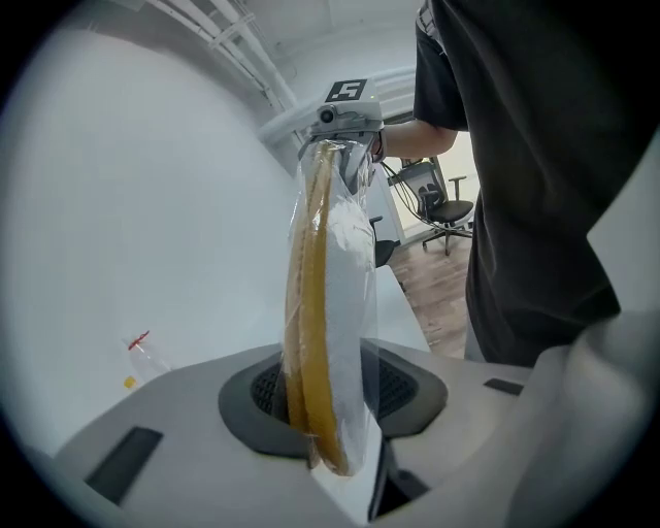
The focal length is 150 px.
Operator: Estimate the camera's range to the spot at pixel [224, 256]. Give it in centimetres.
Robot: It's 58.1 centimetres away.
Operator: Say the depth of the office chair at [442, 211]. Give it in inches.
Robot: Approximately 59.2 inches.
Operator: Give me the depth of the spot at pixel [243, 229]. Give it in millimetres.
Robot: Estimated at 759 millimetres.
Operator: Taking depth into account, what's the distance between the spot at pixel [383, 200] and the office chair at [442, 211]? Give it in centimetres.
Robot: Close to 80.1 centimetres.
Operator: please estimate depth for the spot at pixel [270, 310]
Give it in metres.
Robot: It's 0.668 metres away.
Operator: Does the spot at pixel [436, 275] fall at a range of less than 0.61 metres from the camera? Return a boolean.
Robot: False
